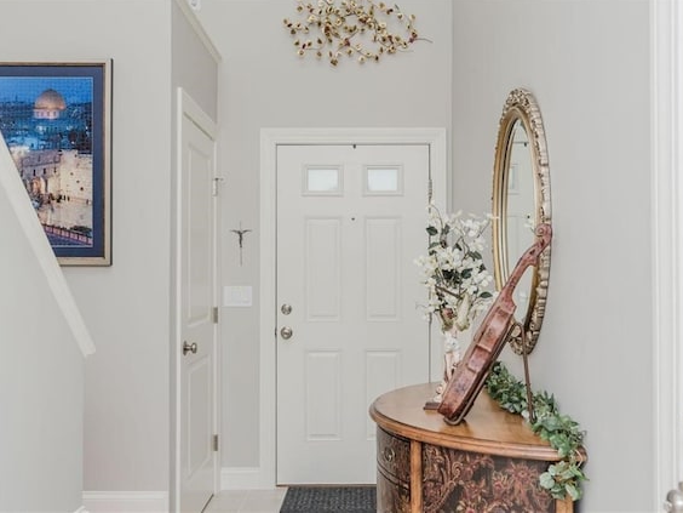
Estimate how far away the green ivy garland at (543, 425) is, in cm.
160.4
